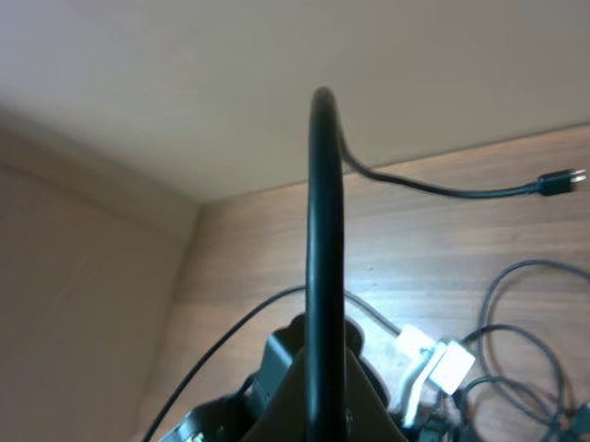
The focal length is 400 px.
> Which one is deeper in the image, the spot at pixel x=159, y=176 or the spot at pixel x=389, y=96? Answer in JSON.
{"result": "spot at pixel x=159, y=176"}
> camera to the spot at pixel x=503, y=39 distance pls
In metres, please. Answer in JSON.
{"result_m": 0.418}
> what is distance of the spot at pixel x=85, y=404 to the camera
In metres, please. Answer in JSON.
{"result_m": 0.906}
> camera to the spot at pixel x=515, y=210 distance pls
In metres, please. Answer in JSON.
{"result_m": 0.528}
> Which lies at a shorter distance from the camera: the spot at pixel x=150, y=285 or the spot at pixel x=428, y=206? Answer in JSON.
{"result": "spot at pixel x=428, y=206"}
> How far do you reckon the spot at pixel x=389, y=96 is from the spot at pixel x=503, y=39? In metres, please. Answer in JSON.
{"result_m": 0.166}
